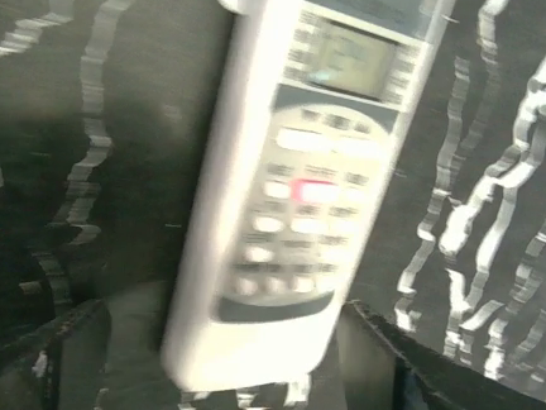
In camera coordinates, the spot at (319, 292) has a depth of 17.0 cm.
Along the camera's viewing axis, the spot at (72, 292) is 14.2 cm out.
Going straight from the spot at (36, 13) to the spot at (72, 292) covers 6.9 cm.
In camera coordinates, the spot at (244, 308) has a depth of 15.6 cm.
